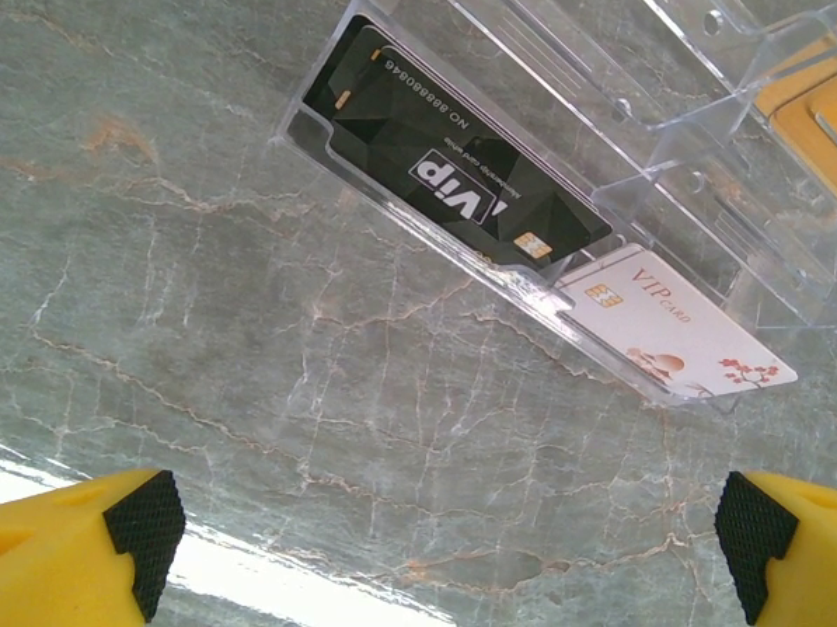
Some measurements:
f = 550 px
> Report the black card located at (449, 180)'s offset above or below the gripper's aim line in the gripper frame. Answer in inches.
Shift 1in up.
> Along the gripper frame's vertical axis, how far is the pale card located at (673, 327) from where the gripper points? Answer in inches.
Move the gripper 1in down.
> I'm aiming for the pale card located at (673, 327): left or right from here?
For the pale card located at (673, 327), it's right.
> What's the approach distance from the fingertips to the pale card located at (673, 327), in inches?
Around 4in forward.
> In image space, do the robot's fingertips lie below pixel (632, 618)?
No.
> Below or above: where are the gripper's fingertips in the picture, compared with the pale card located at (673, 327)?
In the picture, the gripper's fingertips are below the pale card located at (673, 327).
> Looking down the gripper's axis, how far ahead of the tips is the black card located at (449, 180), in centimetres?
Still 10cm.
